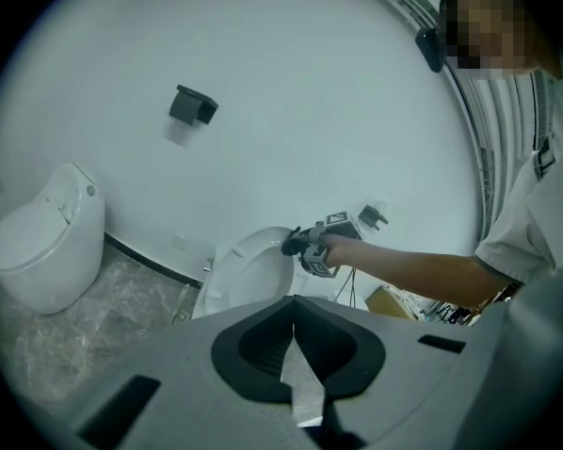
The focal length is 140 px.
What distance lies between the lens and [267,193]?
0.71 meters

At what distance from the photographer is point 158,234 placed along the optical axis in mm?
722

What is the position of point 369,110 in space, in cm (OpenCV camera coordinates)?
(46.9, -62.6, 56.9)

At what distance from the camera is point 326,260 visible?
0.30m

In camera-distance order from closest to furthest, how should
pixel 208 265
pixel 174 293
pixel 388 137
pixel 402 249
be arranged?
pixel 208 265 < pixel 388 137 < pixel 174 293 < pixel 402 249

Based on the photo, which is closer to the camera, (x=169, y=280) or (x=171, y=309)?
(x=171, y=309)

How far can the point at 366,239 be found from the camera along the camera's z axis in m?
0.93

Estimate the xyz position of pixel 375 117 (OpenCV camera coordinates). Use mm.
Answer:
(511, -604, 586)

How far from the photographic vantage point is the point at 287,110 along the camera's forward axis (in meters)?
0.56

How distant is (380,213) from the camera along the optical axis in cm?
79.8

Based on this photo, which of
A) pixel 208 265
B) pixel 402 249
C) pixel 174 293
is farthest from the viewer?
pixel 402 249

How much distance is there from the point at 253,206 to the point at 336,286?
37.40 inches

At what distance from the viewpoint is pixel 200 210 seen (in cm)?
70.2

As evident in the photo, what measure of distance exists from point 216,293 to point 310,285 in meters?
0.79

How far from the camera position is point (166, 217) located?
27.13 inches

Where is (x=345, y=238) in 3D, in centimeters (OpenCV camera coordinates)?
(14.3, 3.0, 29.8)

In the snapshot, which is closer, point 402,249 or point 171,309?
point 171,309

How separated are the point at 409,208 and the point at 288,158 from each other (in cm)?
99.1

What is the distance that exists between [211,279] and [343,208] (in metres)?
0.76

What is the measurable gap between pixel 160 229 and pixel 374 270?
3.335 ft

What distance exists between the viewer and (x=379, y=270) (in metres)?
0.23

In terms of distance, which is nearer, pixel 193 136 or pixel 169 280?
pixel 193 136

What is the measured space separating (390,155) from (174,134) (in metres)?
1.18
